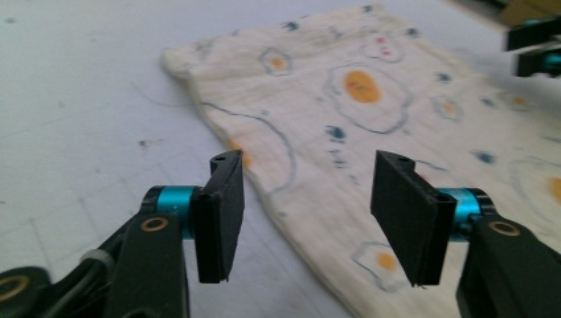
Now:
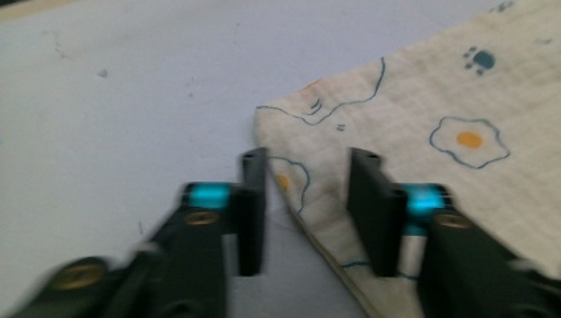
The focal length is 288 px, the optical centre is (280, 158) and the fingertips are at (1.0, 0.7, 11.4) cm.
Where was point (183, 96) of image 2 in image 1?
[85, 43]
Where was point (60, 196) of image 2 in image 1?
out of view
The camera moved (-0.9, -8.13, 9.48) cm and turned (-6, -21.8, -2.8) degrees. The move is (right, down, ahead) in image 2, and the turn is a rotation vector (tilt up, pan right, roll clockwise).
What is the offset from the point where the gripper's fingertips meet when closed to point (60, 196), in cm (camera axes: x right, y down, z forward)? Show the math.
Match in image 1: out of view, so can't triangulate
Depth by eye ≈ 12.3 cm
Right of the camera = (x - centre x) × depth / focal length = (60 - 280) × 12.3 / 288 = -9.4 cm
Down from the camera = (y - centre y) × depth / focal length = (196 - 158) × 12.3 / 288 = 1.6 cm
Offset = (right, down, depth) - fingertips = (-9.4, 1.6, 12.3) - (1.0, 0.7, 11.4) = (-10.4, 0.9, 0.9) cm
Would the fingertips close on that exact spot? no
